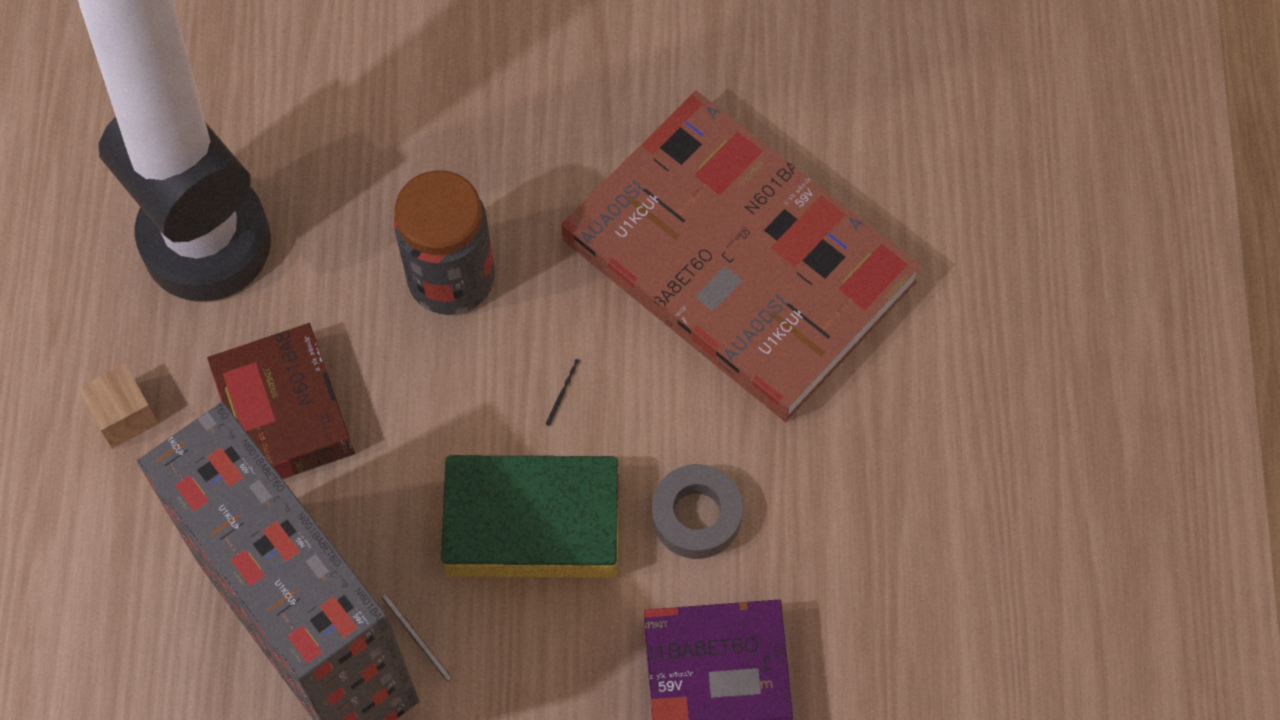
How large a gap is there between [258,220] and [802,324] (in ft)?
1.25

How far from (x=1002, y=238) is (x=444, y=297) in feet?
1.29

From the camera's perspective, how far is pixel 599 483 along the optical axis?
1.55 metres

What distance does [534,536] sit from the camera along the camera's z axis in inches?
60.32

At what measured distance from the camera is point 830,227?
1.62 metres

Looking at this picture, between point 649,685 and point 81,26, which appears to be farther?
point 81,26

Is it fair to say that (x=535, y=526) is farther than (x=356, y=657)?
Yes

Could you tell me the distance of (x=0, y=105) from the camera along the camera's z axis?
169.7cm

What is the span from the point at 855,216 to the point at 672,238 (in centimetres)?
12.8

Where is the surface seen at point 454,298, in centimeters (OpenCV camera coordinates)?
(-12.7, -4.2, 159.9)

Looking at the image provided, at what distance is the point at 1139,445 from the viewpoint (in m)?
1.59

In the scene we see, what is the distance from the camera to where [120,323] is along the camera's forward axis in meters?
1.63

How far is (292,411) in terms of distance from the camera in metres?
1.57

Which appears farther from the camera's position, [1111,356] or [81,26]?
[81,26]

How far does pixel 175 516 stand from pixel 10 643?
22.8 cm

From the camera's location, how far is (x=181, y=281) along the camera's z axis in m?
1.61

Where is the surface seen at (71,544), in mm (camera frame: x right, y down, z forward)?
(-381, 124, 1568)
